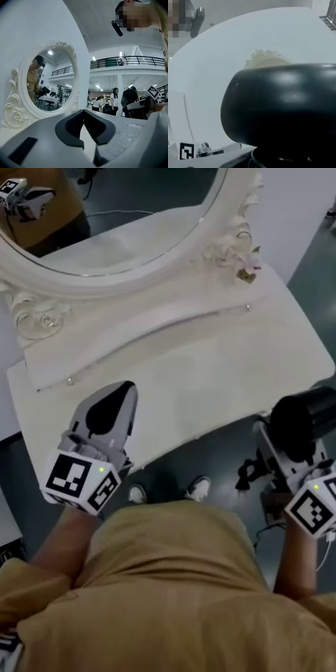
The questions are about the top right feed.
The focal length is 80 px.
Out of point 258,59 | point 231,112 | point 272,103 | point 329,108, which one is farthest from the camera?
point 258,59

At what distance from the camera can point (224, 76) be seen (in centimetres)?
78.4

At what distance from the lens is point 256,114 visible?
6.5 centimetres

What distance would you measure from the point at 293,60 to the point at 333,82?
55.7 centimetres

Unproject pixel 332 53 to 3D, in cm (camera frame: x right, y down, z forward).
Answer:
(54.6, -26.8, 43.4)

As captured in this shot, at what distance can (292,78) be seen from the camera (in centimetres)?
5.8

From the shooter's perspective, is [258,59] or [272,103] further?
[258,59]

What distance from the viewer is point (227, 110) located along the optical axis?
8.5 centimetres

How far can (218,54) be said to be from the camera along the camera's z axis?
0.926 metres

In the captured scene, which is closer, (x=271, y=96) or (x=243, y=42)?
(x=271, y=96)

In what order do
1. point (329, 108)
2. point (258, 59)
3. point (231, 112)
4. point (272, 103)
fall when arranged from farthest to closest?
point (258, 59), point (231, 112), point (272, 103), point (329, 108)

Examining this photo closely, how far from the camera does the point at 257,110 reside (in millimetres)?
65

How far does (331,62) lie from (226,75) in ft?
2.705

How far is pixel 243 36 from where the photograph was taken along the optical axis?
825mm

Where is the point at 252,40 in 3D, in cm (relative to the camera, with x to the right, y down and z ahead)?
(-1.9, -37.9, 75.9)

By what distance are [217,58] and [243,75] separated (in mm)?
916

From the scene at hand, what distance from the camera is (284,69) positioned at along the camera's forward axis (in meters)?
0.067

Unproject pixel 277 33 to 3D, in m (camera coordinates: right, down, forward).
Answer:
(0.174, -0.426, 0.667)

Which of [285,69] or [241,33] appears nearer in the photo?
[285,69]

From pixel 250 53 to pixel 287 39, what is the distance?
30.2 centimetres

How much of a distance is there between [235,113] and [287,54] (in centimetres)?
59.5

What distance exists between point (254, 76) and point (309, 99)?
0.165 ft

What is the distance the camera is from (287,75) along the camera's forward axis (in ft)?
0.201
